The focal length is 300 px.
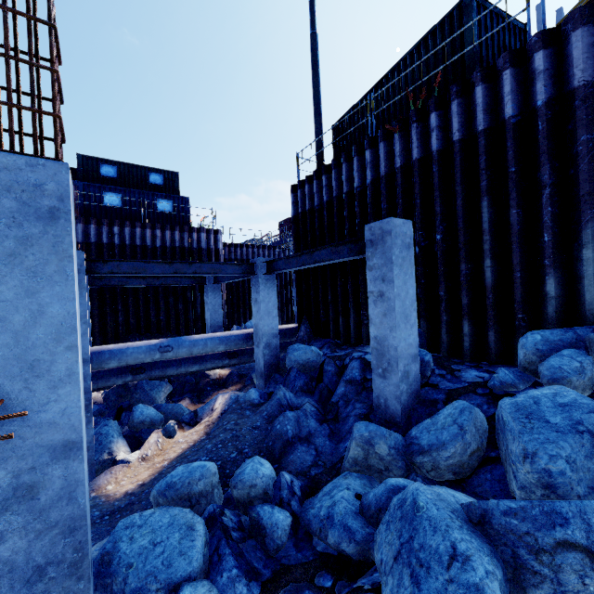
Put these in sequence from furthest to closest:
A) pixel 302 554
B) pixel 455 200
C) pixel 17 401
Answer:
pixel 455 200
pixel 302 554
pixel 17 401

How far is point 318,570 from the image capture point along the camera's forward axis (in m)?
3.16

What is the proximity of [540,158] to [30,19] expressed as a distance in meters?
7.21

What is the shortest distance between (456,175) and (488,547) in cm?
661

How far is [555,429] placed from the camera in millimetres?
3014

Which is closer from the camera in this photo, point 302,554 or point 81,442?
point 81,442

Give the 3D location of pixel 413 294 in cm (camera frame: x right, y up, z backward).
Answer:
(212, 4, -541)

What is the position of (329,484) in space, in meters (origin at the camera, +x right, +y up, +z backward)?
(0.47, -2.67, -4.23)

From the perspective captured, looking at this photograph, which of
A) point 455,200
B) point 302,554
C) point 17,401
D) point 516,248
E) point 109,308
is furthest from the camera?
point 109,308

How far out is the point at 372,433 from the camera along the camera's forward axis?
4230 mm

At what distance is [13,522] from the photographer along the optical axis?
236cm

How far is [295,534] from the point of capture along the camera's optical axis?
148 inches

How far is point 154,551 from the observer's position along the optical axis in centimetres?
315

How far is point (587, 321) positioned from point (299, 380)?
5964 mm

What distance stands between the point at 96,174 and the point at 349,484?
75.3 ft

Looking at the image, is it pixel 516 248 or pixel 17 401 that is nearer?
pixel 17 401

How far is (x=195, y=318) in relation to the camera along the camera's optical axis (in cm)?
1766

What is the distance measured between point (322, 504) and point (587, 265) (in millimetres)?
5563

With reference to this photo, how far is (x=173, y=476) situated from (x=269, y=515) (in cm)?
155

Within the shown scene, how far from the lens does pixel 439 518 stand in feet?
7.93

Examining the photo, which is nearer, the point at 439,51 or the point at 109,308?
the point at 439,51

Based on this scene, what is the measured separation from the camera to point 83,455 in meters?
2.62

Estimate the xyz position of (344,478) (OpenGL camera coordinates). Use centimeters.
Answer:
(66, -251, -411)
